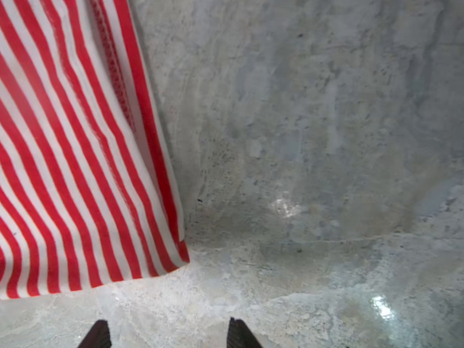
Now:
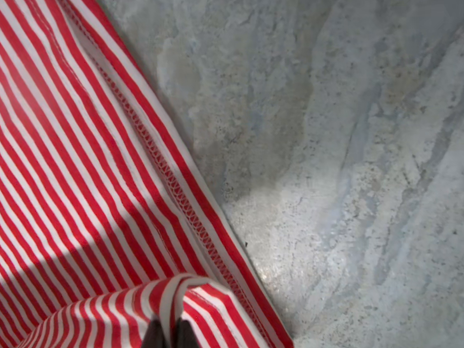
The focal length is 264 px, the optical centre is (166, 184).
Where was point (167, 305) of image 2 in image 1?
moved
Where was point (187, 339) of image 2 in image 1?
on the gripper
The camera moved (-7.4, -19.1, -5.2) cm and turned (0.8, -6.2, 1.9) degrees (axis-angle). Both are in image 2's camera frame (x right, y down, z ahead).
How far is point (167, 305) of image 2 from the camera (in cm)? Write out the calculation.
Match in image 1: it moved, so can't triangulate
Depth by eye ~ 9.5 cm
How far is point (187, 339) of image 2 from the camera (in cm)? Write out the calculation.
Match in image 1: it moves with the camera, so can't triangulate
Depth by eye ~ 8.0 cm
